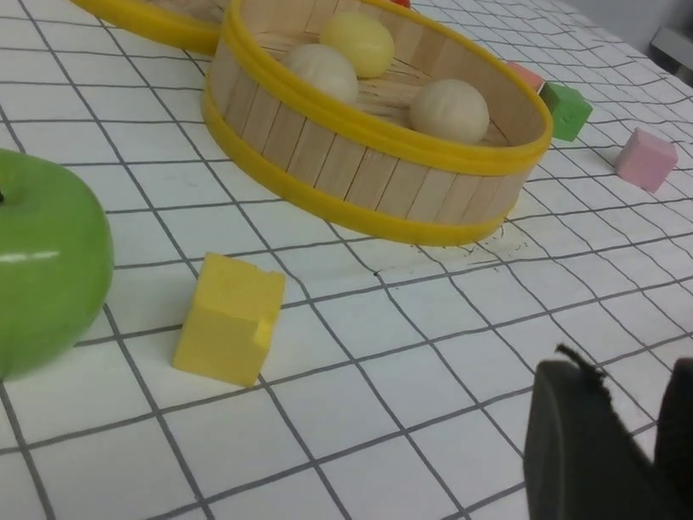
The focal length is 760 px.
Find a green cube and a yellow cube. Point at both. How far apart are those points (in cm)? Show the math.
Green cube: pixel (567, 105), depth ≈ 63.1 cm
Yellow cube: pixel (226, 337), depth ≈ 29.5 cm
Offset across the image ≈ 27.6 cm
Depth offset = 63.1 - 29.5 = 33.6 cm
Straight-line distance = sqrt(offset across the image^2 + depth offset^2) = sqrt(27.6^2 + 33.6^2) = 43.5 cm
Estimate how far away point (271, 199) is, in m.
0.423
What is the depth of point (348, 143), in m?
0.397
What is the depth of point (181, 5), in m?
0.537
